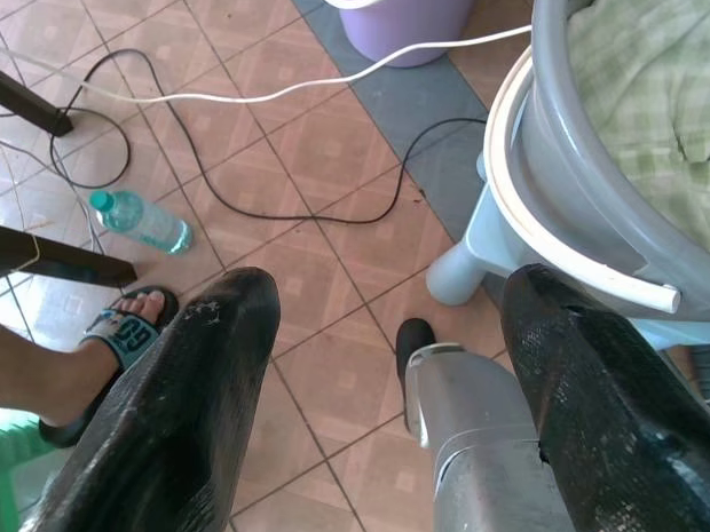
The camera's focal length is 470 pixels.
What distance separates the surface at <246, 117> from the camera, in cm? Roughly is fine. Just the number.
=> 87
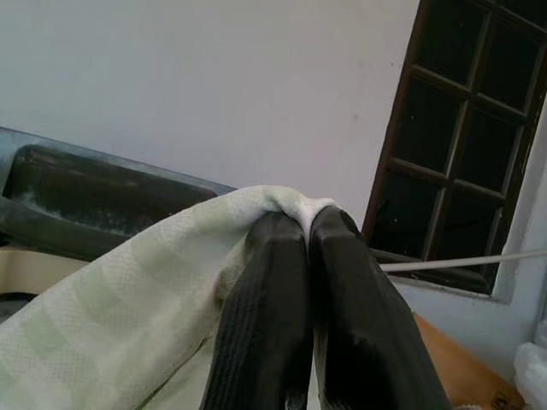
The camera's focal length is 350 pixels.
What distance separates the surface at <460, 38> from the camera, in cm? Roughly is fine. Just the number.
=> 90
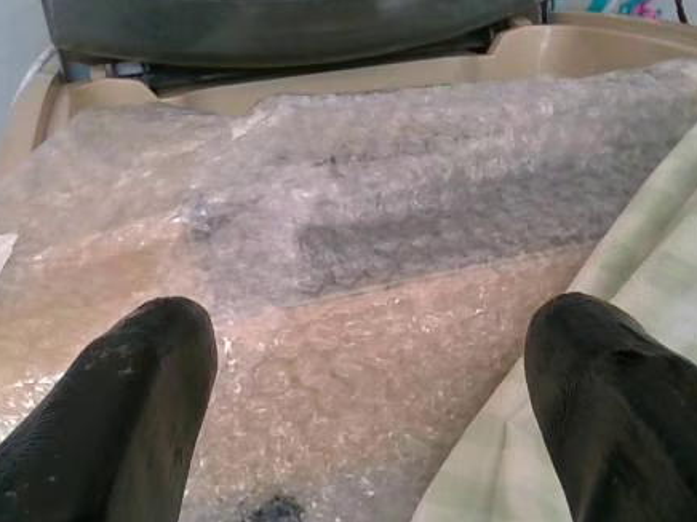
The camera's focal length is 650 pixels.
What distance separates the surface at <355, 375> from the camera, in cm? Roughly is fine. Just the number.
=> 20
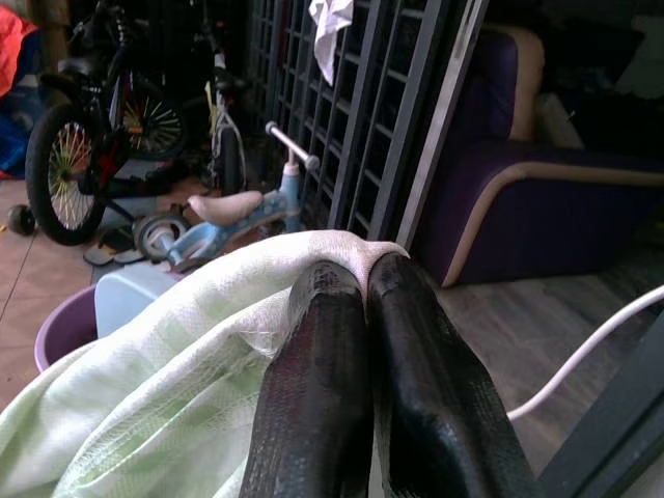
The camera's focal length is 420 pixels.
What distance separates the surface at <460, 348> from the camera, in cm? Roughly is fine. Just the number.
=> 7
